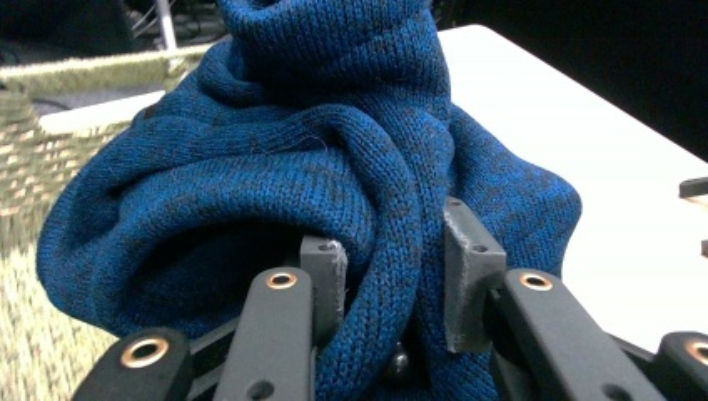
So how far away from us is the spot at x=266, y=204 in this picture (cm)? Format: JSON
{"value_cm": 7.8}
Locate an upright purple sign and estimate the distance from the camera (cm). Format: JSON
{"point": null, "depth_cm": null}
